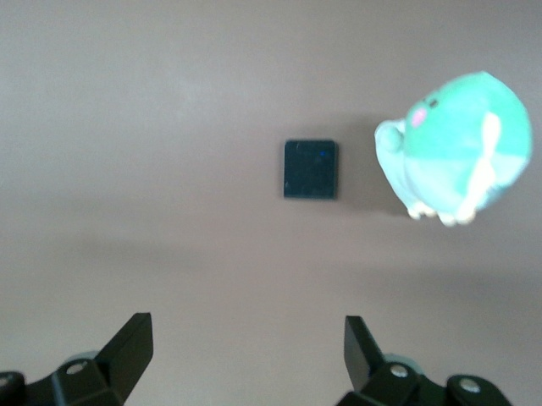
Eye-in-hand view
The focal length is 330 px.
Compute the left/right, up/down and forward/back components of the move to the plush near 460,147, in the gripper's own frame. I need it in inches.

right: 6.6 in, up: 3.7 in, forward: 4.6 in

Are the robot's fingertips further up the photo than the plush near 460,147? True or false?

false

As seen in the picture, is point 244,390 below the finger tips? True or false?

true

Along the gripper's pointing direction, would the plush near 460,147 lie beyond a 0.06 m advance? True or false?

true

